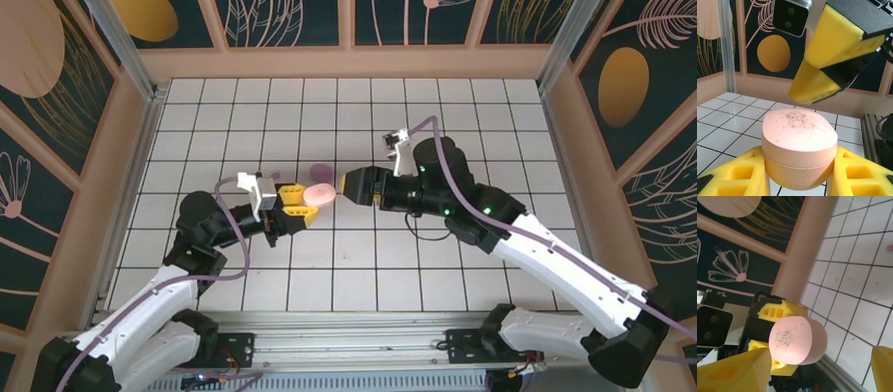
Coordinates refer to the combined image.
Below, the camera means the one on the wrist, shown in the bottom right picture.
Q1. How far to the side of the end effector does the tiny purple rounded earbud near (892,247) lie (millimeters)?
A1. Lining my fingers up with the tiny purple rounded earbud near (892,247) takes a sideways move of 188 millimetres right.

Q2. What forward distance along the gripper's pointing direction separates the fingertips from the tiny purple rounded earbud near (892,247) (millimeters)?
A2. The fingertips would draw level with the tiny purple rounded earbud near (892,247) after a forward move of 354 millimetres.

